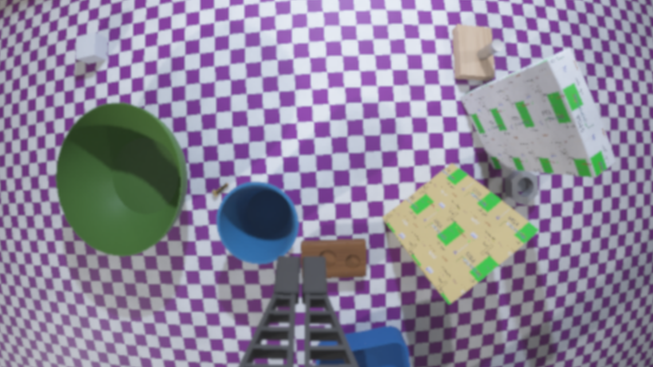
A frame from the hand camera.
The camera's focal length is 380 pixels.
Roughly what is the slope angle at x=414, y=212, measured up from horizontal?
62 degrees.

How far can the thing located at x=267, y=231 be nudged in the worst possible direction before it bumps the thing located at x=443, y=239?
4.1 in.

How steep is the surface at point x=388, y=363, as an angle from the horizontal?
0 degrees.

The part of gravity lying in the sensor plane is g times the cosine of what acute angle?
86 degrees.

